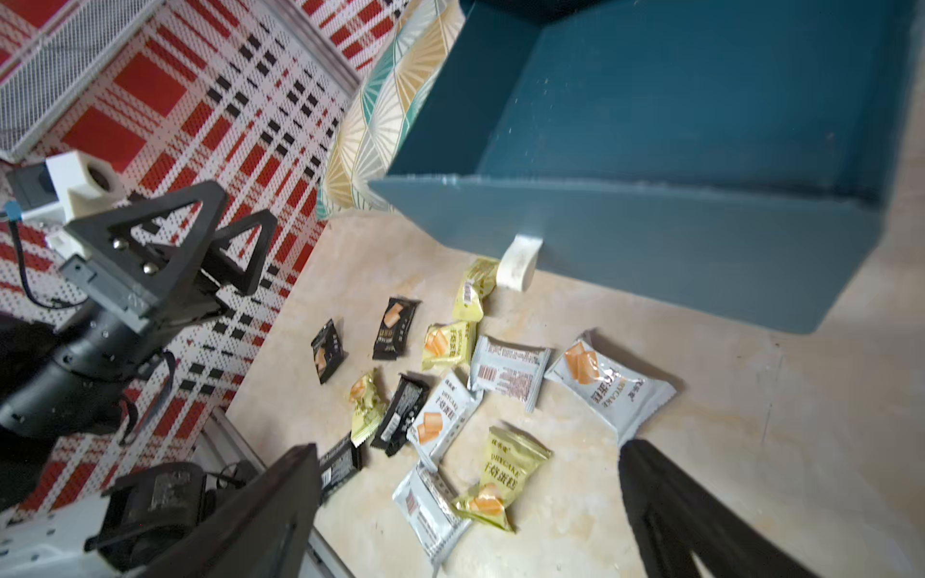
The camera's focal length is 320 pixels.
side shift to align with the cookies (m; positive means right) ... -0.017
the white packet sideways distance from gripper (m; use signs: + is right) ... +0.110
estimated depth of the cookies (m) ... 0.330
